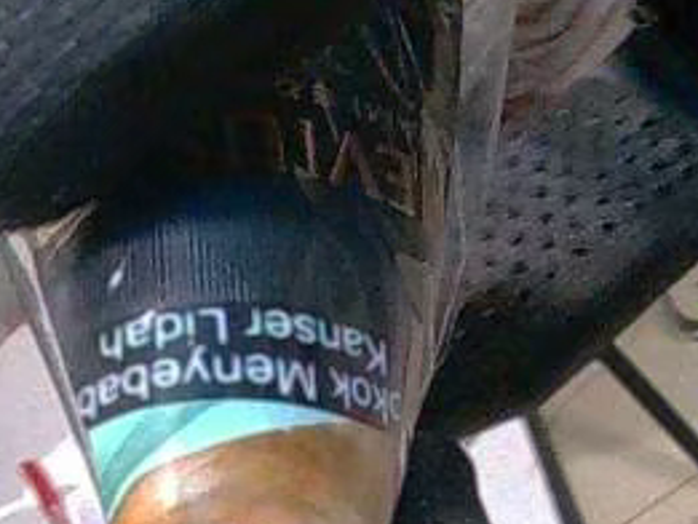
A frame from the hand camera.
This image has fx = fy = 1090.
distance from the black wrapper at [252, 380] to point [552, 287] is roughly 6.7 cm
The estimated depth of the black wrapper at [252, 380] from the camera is 6.4 cm.
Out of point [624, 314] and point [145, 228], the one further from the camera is point [624, 314].
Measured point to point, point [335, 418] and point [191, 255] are 1.3 cm apart.
